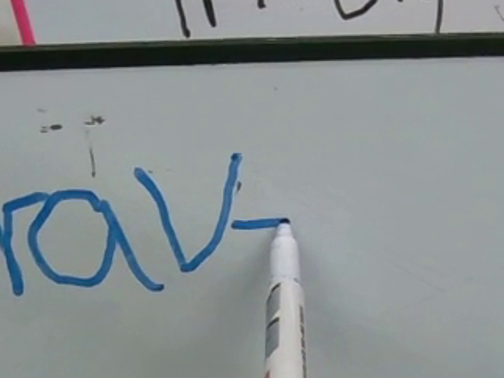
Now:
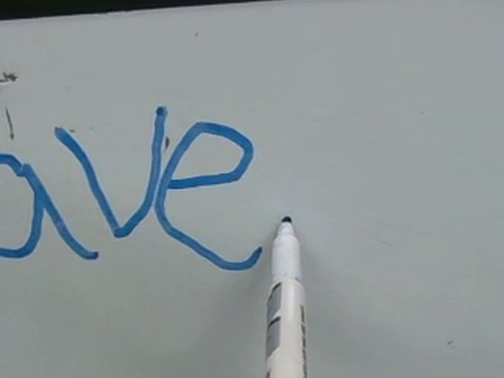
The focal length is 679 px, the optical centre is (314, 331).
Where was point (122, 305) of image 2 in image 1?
[184, 333]
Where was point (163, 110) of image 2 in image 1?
[237, 156]
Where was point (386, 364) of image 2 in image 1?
out of view
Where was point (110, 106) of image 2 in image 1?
[188, 148]
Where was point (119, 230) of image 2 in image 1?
[185, 265]
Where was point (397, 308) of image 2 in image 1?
[446, 343]
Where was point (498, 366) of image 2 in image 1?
out of view
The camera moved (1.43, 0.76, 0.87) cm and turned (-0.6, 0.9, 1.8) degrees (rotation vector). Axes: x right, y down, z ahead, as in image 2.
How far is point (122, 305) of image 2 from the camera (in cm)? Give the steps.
Match in image 1: (184, 333)
Lens distortion: small
Corrected for the turn = (184, 333) rotated by (0.6, -0.9, -1.8) degrees = (173, 330)
Disparity in x = 173 - 122 = 51 px
Pixels from centre = 173 - 314 = -141 px
Depth = (focal length * move right - pixels from centre * move ahead) / disparity = (679 * 1.43 - (-141) * 0.87) / 51 = (970.97 - (-122.67)) / 51 = 1093.64 / 51 = 21.4 cm
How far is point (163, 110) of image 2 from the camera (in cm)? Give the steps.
Match in image 1: (237, 156)
Lens distortion: small
Corrected for the turn = (237, 156) rotated by (0.6, -0.9, -1.8) degrees = (220, 151)
Disparity in x = 220 - 163 = 57 px
Pixels from centre = 220 - 314 = -94 px
Depth = (focal length * move right - pixels from centre * move ahead) / disparity = (679 * 1.43 - (-94) * 0.87) / 57 = (970.97 - (-81.78)) / 57 = 1052.75 / 57 = 18.5 cm
